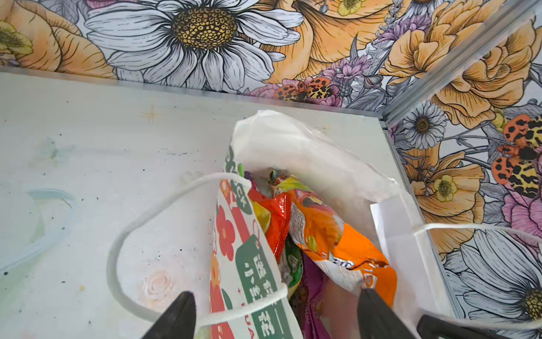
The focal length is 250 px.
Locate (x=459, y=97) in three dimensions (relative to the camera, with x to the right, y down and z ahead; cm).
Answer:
(45.7, -16.4, 59.6)

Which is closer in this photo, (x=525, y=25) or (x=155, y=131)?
(x=155, y=131)

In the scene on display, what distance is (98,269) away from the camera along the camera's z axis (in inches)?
13.61

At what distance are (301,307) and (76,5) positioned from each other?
47.6 centimetres

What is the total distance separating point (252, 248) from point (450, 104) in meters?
0.658

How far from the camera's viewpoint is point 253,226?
19.0 cm

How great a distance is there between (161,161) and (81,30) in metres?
0.218

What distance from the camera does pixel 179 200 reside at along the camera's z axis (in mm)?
420

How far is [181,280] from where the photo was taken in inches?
14.79

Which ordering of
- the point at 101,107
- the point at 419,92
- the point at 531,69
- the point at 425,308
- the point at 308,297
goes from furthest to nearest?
the point at 419,92 > the point at 531,69 > the point at 101,107 > the point at 308,297 > the point at 425,308

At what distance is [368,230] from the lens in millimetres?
265

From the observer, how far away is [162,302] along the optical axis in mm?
357

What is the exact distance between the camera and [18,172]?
1.169 feet

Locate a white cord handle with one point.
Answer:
[114,255]

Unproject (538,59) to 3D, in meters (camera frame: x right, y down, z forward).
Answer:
(0.514, -0.197, 0.465)

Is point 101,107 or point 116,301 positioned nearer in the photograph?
point 116,301

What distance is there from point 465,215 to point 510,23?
39.2 cm

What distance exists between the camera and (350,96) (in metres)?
0.668
